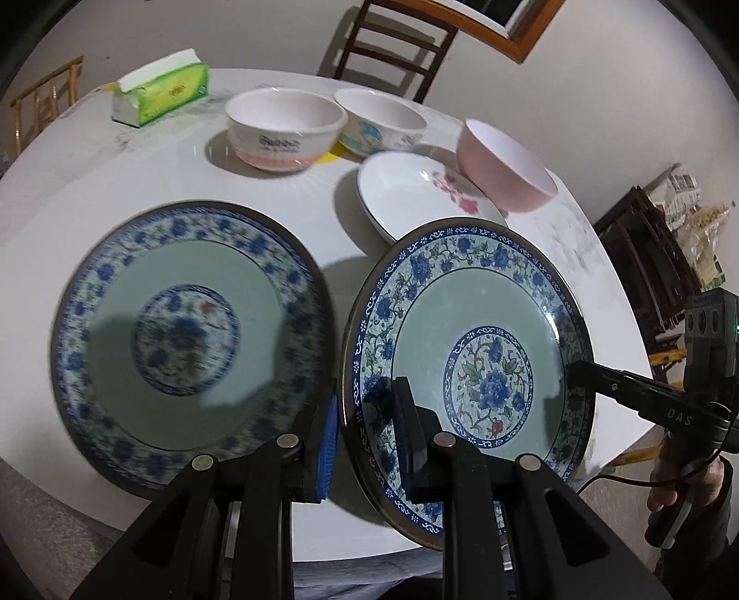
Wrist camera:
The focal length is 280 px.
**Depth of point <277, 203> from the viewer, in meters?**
0.224 m

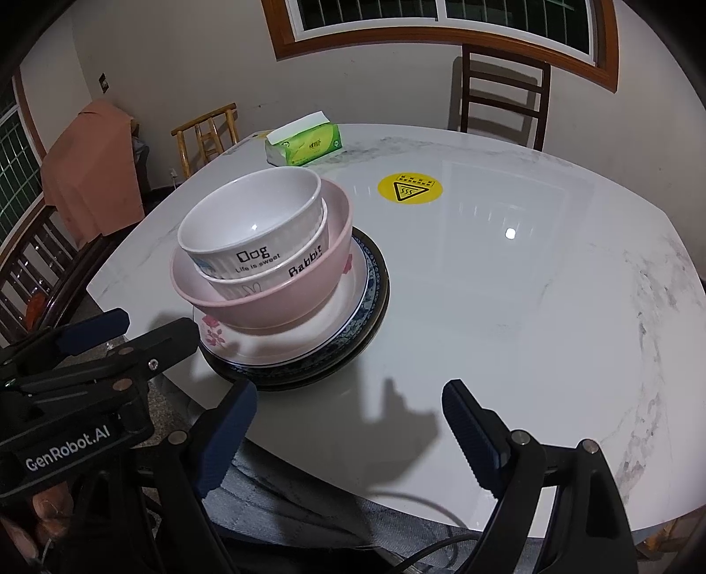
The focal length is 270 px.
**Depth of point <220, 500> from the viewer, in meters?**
0.184 m

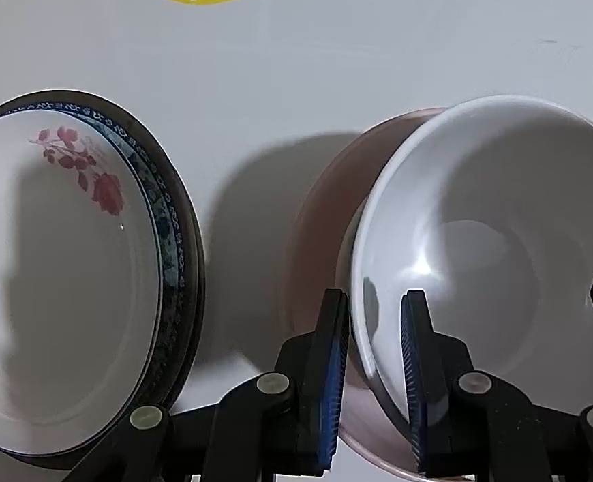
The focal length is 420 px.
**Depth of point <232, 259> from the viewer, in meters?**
0.221 m

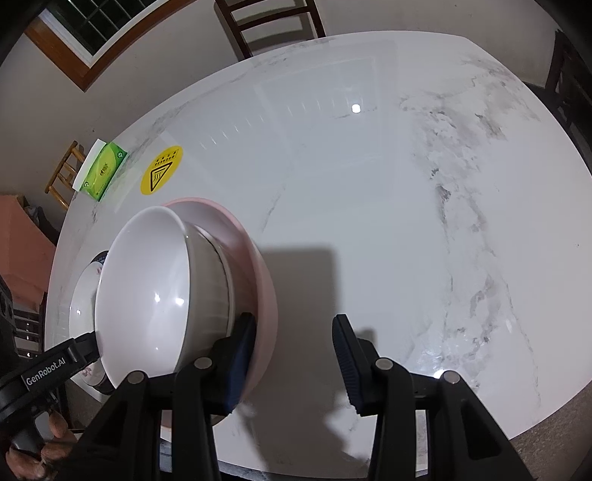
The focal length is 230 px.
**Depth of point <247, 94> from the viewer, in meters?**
0.332 m

